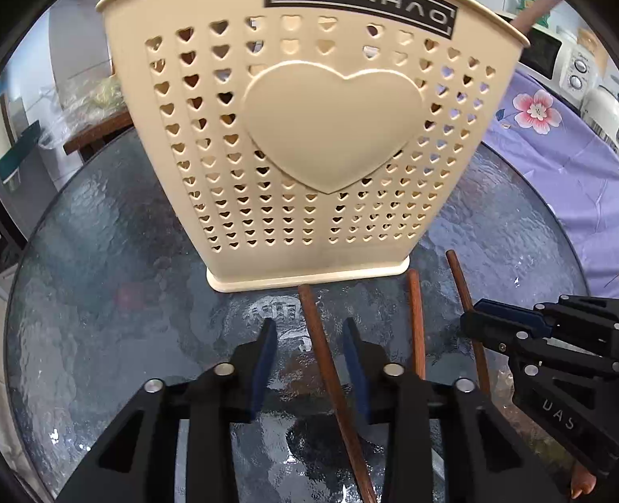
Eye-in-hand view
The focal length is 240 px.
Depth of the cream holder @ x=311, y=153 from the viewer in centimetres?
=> 7.4
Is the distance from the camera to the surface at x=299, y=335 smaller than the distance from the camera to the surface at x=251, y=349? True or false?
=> False.
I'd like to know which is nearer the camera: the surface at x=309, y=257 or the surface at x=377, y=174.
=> surface at x=377, y=174
